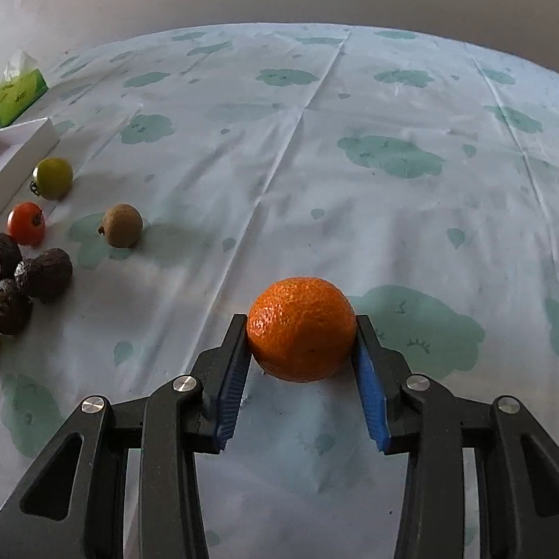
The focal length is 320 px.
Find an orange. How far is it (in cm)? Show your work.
Position in the image: (300, 328)
Edge pixels: (246, 329), (356, 329)
Size in pixels = 356 - 246 = 110 px
Physical size: about 3.6 cm
Depth = focal length * physical size / size in pixels = 320 * 3.6 / 110 = 10.5 cm
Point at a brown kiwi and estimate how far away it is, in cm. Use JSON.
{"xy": [121, 227], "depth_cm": 15.0}
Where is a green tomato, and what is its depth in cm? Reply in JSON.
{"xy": [52, 176], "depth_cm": 17.9}
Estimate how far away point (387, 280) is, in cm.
14.3
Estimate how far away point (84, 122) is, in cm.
27.4
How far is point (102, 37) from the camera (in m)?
0.723
